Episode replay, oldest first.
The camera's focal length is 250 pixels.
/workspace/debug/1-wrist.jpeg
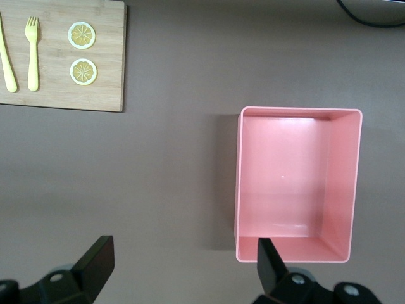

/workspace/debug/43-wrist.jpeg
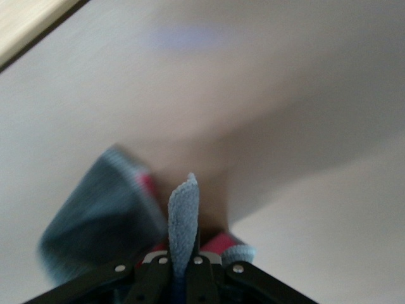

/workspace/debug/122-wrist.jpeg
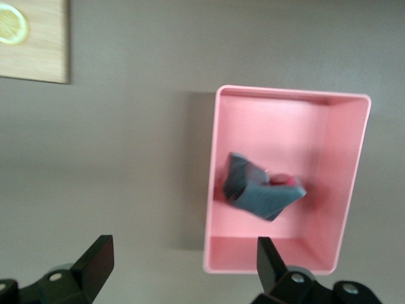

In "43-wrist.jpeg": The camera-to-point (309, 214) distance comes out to 22.3 centimetres.
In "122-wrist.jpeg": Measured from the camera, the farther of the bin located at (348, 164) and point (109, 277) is point (109, 277).
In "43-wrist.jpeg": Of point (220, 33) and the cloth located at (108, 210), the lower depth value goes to point (220, 33).
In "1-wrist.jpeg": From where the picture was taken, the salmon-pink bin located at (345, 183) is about 53.3 centimetres away.
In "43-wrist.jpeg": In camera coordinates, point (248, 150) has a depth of 19.1 centimetres.
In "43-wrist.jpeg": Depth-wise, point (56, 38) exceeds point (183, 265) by 3.8 centimetres.
